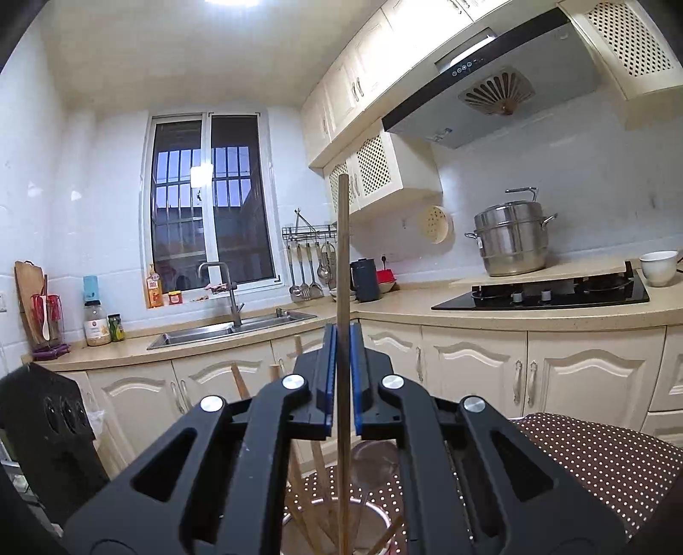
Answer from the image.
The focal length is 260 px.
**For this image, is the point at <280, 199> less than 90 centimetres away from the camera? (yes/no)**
no

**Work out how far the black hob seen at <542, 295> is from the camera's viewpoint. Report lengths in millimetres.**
approximately 581 millimetres

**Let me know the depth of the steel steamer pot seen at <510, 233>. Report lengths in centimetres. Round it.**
approximately 76 centimetres

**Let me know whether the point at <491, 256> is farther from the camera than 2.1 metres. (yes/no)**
no

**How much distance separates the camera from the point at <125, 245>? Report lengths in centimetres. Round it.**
approximately 116 centimetres

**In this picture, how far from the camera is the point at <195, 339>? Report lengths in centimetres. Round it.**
approximately 102 centimetres

